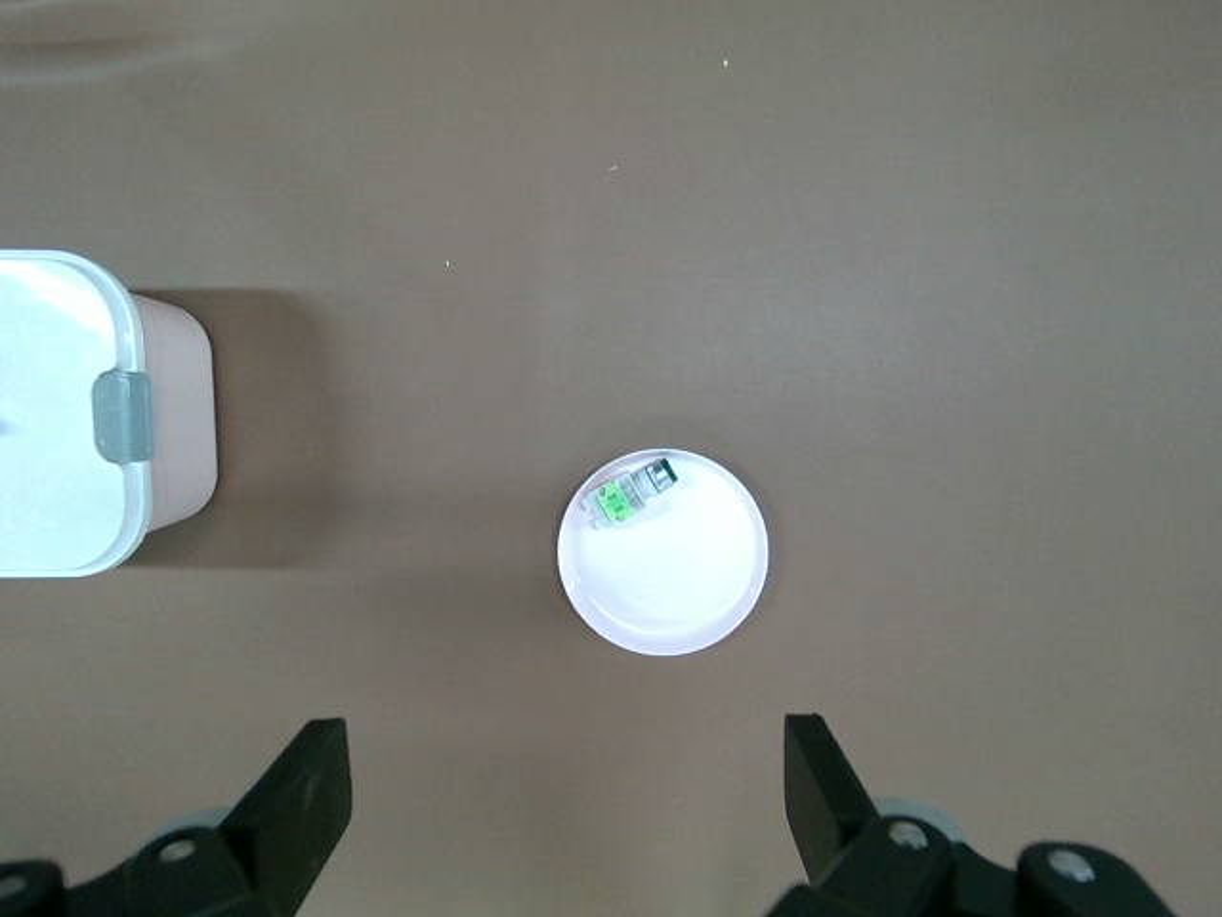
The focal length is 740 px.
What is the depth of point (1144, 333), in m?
0.624
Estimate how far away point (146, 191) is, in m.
0.667
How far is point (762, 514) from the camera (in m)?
0.659
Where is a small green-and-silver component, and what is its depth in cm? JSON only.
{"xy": [617, 501], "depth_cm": 63.6}
